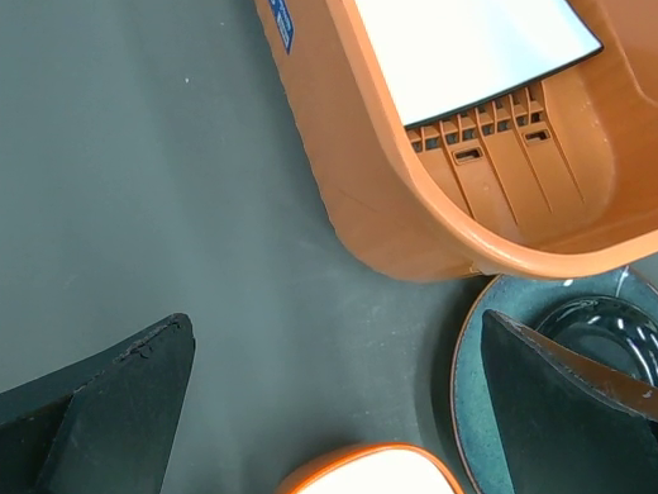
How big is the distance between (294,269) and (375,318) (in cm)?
6.5

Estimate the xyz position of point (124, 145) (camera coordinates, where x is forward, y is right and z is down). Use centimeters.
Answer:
(31.9, -13.2, -6.5)

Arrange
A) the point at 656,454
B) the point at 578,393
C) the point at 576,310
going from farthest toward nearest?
1. the point at 576,310
2. the point at 578,393
3. the point at 656,454

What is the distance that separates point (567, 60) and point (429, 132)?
119 mm

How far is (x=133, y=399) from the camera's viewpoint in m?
0.106

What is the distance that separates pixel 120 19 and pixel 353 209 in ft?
0.697

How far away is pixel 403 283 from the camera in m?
0.349

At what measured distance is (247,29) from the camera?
0.358 metres

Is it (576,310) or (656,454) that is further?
(576,310)

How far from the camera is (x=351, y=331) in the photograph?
0.332 m

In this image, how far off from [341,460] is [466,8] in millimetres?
314

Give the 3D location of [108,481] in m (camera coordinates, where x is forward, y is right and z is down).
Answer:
(0.094, -0.043, 0.046)

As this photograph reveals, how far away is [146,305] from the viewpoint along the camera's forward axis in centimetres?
30.3

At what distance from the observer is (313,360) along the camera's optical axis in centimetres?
32.1

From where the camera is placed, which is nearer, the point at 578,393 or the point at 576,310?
the point at 578,393

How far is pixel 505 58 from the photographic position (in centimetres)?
35.4

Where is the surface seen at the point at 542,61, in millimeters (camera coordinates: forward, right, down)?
(361, 156, -135)

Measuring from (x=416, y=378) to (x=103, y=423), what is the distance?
27.1cm

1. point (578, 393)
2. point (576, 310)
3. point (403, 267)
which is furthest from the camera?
point (576, 310)

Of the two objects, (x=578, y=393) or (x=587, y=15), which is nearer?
(x=578, y=393)

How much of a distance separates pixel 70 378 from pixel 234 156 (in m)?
0.258

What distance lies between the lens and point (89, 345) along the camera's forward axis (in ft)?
0.951

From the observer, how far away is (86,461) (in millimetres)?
86
